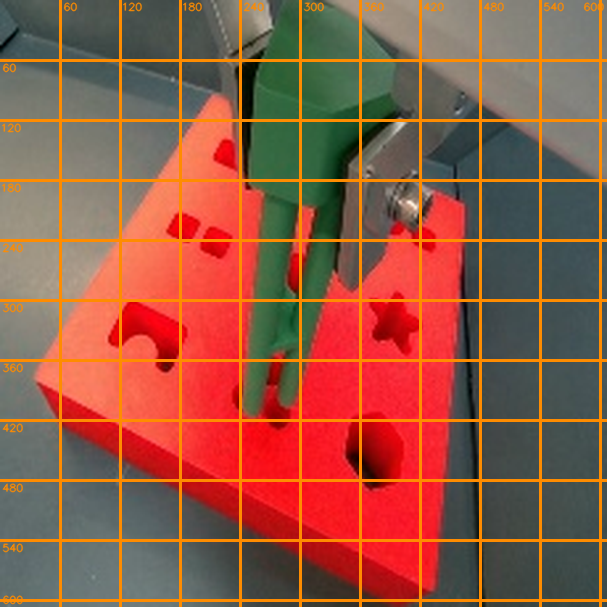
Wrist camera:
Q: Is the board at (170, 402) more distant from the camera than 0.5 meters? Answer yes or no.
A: No
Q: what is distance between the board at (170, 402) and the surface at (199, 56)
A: 0.308 meters
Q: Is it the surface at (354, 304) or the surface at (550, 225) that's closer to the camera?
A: The surface at (354, 304)
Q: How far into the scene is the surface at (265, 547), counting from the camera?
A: 0.251 meters
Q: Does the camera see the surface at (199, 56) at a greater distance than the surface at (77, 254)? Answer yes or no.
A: Yes
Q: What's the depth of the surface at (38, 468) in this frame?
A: 0.247 meters
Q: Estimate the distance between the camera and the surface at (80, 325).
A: 0.239 meters
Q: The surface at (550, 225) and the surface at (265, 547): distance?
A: 0.285 meters
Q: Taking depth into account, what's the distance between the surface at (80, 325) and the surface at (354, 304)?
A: 0.172 meters
